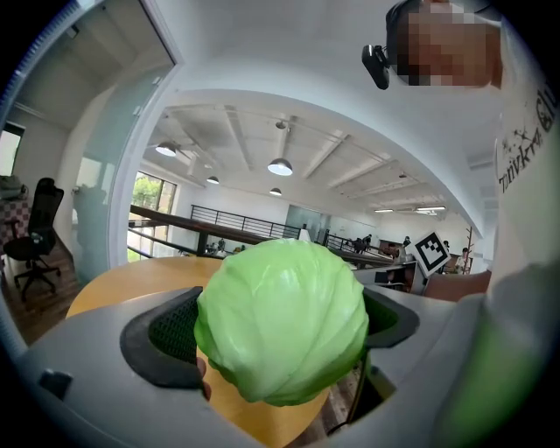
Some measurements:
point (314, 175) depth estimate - 6.07 meters
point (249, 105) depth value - 1.01 meters
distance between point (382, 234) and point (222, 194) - 9.01 meters
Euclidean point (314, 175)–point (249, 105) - 5.54 meters
